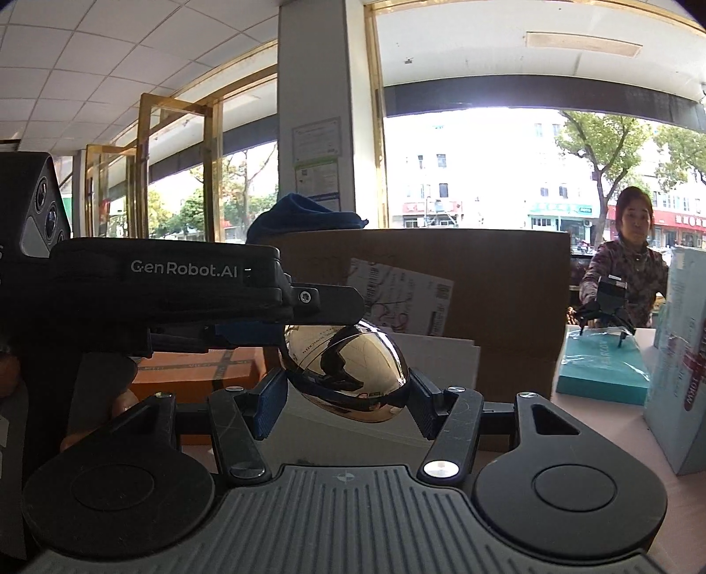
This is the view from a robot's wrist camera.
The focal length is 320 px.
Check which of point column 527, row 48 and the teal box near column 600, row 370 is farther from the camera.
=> point column 527, row 48
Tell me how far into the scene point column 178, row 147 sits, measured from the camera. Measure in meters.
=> 3.547 meters
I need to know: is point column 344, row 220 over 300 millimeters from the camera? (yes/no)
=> yes
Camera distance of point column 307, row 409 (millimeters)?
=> 331 millimeters
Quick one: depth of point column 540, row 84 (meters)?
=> 2.553 meters
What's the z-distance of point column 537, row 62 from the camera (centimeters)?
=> 229.6 centimeters
